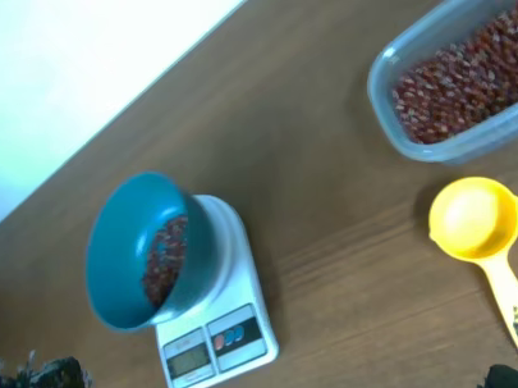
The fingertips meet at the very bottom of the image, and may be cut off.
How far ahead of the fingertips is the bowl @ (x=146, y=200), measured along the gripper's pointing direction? 38.2 centimeters
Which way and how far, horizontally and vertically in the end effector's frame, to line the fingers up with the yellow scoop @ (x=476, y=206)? right by 14.7 centimeters, down by 4.8 centimeters
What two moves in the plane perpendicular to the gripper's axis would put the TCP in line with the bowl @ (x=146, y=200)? left by 16.7 centimeters, down by 9.9 centimeters
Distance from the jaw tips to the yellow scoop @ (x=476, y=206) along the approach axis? 23.3 centimeters
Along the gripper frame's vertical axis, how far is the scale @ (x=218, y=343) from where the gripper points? down by 22.8 centimeters
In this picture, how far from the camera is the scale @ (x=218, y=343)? 45.0 centimeters
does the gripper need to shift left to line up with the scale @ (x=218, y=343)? yes
